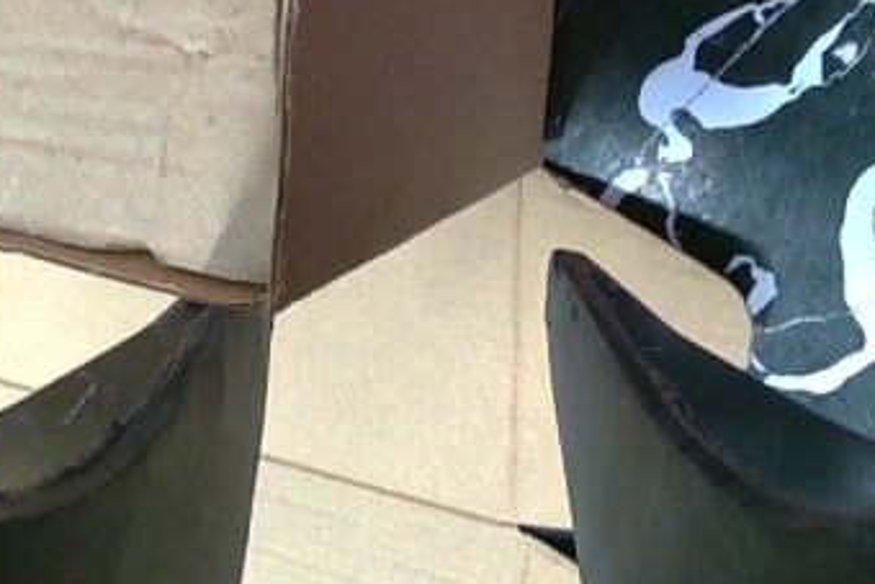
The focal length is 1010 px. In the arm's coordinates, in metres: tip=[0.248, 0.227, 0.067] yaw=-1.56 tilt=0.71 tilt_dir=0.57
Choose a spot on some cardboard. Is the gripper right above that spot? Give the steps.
Cardboard: pixel (204, 65)
Spot straight below the gripper: (534, 172)
Offset right in the image ≈ -0.007 m
Offset up in the image ≈ 0.038 m
Image right, in the arm's axes = (cos(yaw), sin(yaw)) = (cos(-1.56), sin(-1.56)) = (0.011, -1.000)
Image up, in the arm's axes = (-sin(yaw), cos(yaw)) = (1.000, 0.011)
Move = offset right * image right + offset up * image up = -0.007 * (0.011, -1.000) + 0.038 * (1.000, 0.011) = (0.038, 0.007) m
Goal = tip + move = (0.248, 0.227) + (0.038, 0.007) = (0.286, 0.234) m
Length of the move = sqrt(0.038^2 + 0.007^2) = 0.039 m
Lined up (within 0.02 m)? 0.039 >= 0.02, so no
